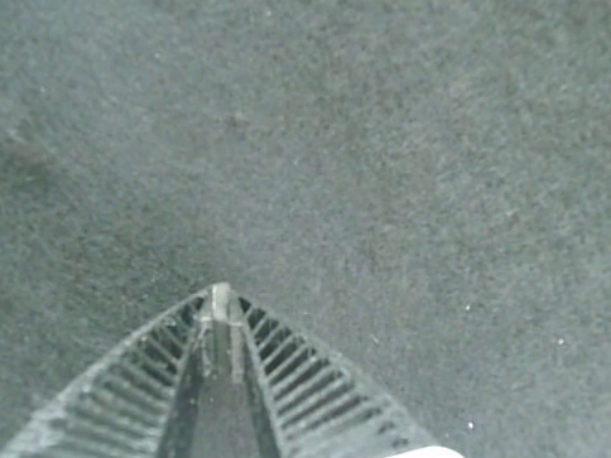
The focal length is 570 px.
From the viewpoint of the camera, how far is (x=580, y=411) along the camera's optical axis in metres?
0.132

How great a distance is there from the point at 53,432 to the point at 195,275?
2.07 inches

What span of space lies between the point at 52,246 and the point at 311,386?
7.2 centimetres

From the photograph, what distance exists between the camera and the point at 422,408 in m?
0.132

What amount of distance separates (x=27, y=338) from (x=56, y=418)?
5.3 centimetres

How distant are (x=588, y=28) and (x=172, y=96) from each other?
9.4 cm

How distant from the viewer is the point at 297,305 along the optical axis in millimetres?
132

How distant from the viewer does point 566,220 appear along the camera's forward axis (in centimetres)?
13.1

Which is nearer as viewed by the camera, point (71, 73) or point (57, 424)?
point (57, 424)

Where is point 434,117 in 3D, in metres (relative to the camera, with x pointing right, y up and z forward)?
(0.029, 0.025, 0.131)

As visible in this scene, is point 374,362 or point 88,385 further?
point 374,362

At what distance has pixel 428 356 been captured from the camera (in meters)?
0.132

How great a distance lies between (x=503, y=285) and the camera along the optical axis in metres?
0.131

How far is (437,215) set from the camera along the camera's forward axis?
0.131 metres

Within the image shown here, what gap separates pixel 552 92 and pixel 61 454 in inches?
4.73

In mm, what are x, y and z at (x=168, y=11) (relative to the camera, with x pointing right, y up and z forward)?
(-31, 50, 130)

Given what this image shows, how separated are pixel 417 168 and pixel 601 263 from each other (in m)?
0.045

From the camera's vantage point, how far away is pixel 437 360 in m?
0.132

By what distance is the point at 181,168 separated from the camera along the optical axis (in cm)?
13.1

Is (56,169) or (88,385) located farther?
(56,169)

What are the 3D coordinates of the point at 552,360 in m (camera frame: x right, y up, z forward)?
(0.055, -0.029, 0.132)
